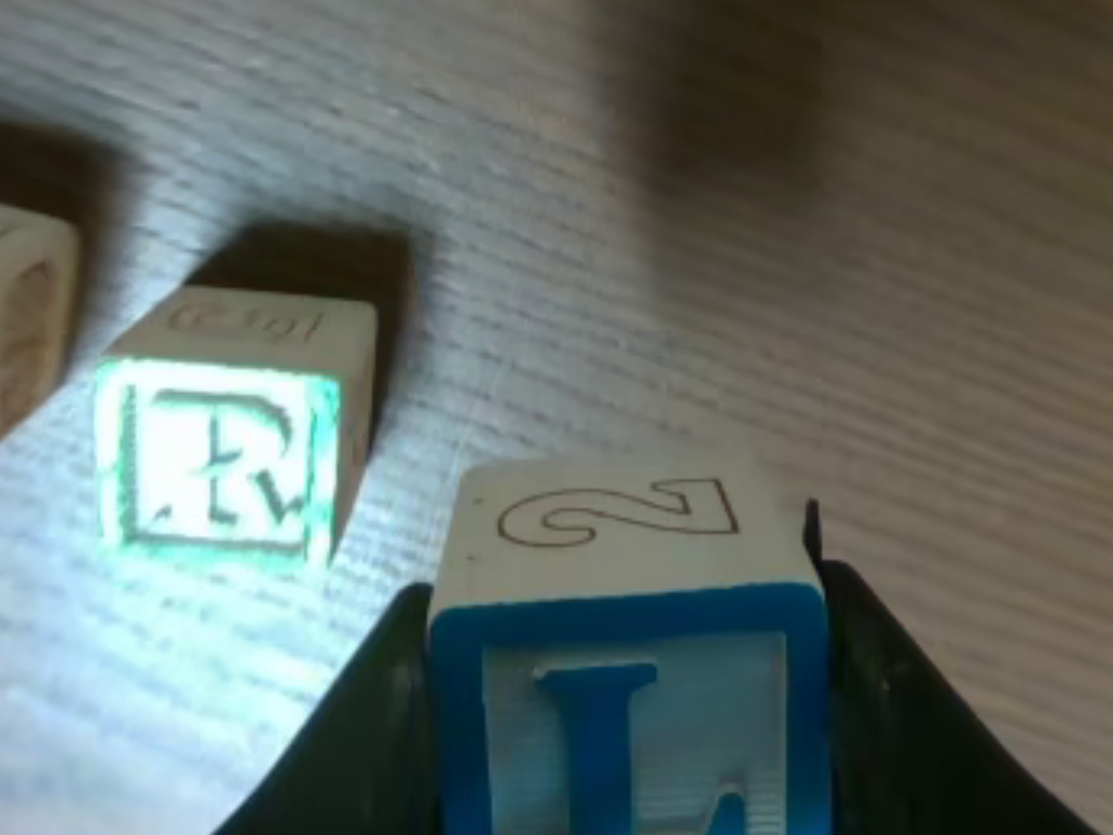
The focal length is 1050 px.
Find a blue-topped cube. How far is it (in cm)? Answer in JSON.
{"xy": [626, 616], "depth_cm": 7.4}
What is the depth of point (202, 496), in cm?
13.2
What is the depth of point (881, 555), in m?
0.177
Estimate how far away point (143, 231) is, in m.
0.153
